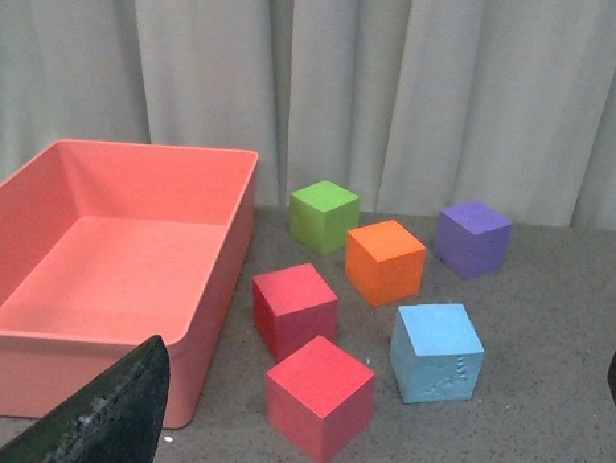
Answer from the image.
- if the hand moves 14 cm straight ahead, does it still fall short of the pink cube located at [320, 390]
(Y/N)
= Y.
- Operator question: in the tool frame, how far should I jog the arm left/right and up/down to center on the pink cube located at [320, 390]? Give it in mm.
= left: 21, down: 205
